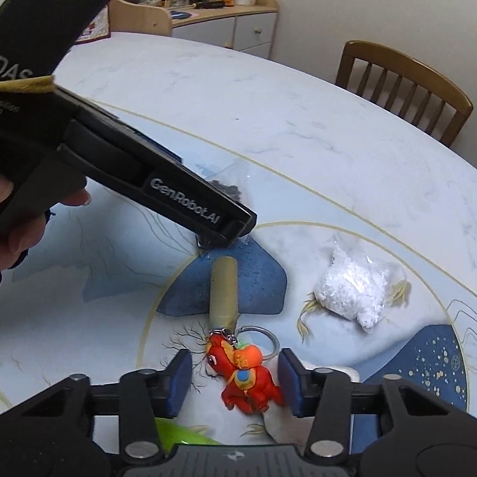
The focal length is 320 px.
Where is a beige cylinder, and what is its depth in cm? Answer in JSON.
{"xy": [225, 267], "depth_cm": 20.0}
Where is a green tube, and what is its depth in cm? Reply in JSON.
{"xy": [171, 432], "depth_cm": 14.9}
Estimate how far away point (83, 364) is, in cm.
17.5
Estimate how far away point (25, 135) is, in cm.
8.2
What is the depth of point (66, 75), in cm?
39.9
